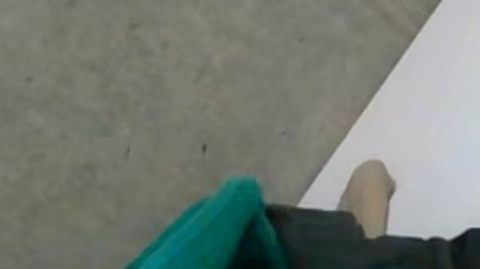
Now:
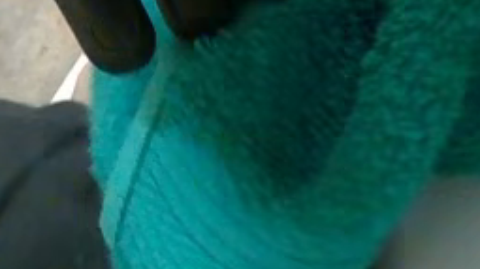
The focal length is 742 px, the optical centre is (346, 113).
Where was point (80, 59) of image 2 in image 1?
[346, 137]
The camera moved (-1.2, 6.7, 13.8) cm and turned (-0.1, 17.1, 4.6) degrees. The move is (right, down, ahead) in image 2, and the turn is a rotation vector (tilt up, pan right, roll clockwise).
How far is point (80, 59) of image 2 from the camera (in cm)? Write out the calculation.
In image 1: (346, 137)
Lens distortion: small
Corrected for the turn = (346, 137) rotated by (0.1, -17.1, -4.6) degrees = (120, 146)
Parallax in y = 146 - 59 = 87 px
Pixels from centre = 146 - 113 = 33 px
Depth = (focal length × move down - pixels from centre × move ahead) / parallax = (742 × 6.7 - 33 × 13.8) / 87 = (4971.4 - 455.4) / 87 = 4516 / 87 = 51.9 cm
